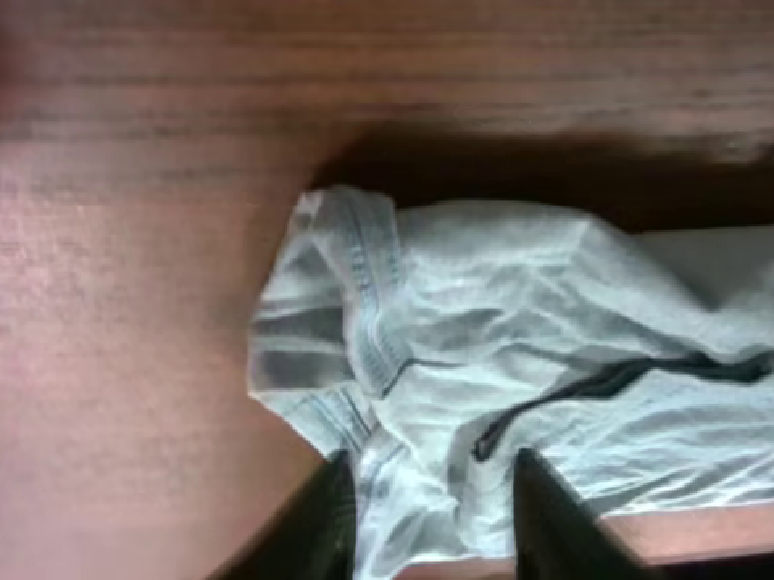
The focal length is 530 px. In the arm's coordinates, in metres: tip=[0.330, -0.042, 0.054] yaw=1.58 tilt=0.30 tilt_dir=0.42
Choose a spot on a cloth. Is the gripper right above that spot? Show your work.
Cloth: at (460, 316)
Going straight down, the gripper lands at: (412, 306)
Offset right in the picture ≈ 0.012 m
Offset up in the picture ≈ -0.007 m
Picture right, in the arm's axes = (cos(yaw), sin(yaw)) = (cos(1.58), sin(1.58)) = (-0.009, 1.000)
Picture up, in the arm's axes = (-sin(yaw), cos(yaw)) = (-1.000, -0.009)
Move = offset right · picture right + offset up · picture up = 0.012 · (-0.009, 1.000) + (-0.007) · (-1.000, -0.009) = (0.007, 0.012) m
Target = tip + move = (0.330, -0.042) + (0.007, 0.012) = (0.337, -0.030) m
Distance to move = √(0.007² + 0.012²) = 0.014 m
Lined up (within 0.02 m)? 0.014 < 0.02, so yes
